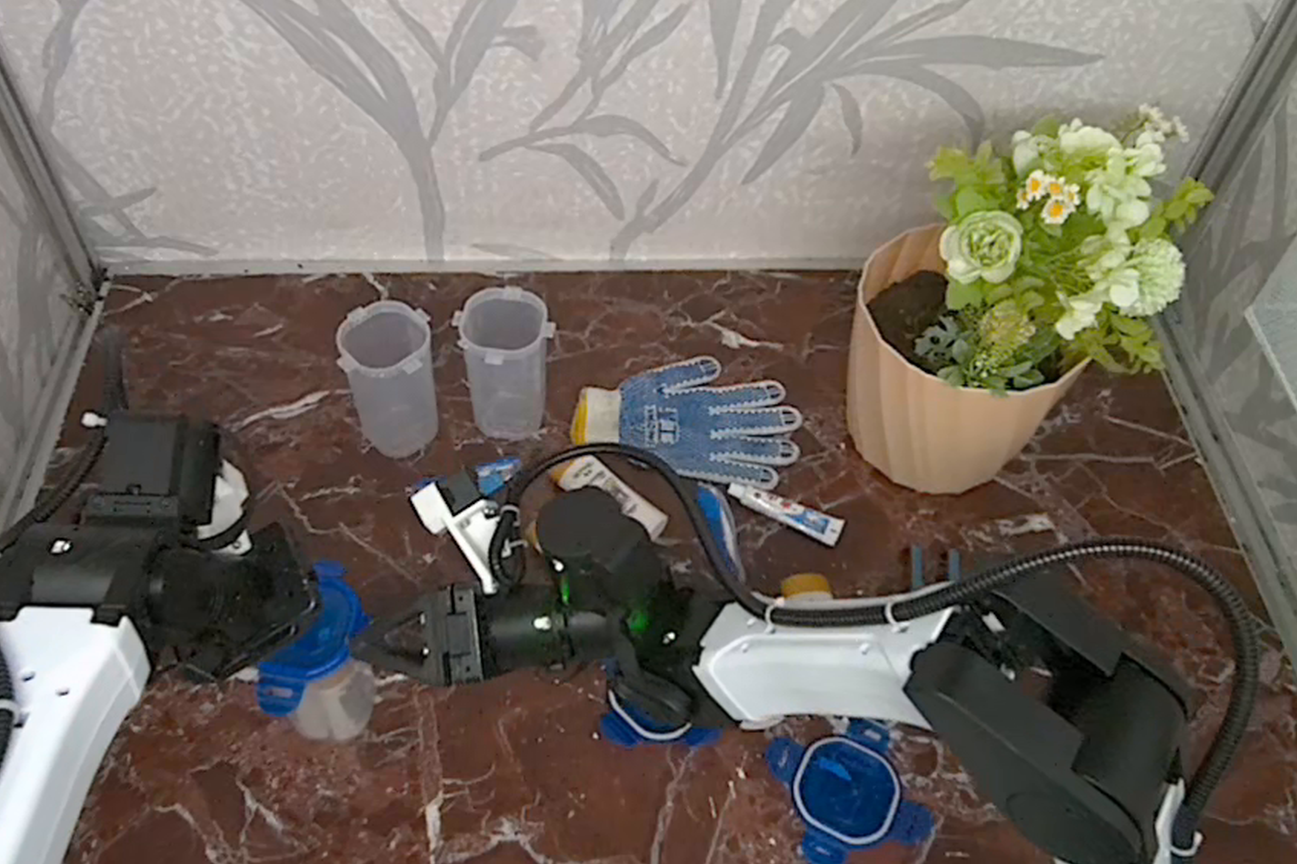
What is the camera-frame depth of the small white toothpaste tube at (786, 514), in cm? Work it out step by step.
Edges: (727, 491), (846, 536)
Real span ≈ 11.4 cm
Apparent span = √((846 − 727)² + (536 − 491)²) = 127 px
Focal length ≈ 1130 px
Distance = focal length × real span ÷ apparent span = 1130 × 11.4 ÷ 127 = 101.4 cm
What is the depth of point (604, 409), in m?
1.101
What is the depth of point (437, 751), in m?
0.896
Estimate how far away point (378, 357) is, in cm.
98.5
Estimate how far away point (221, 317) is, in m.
1.197
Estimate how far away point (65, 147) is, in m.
1.141
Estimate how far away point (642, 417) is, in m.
1.100
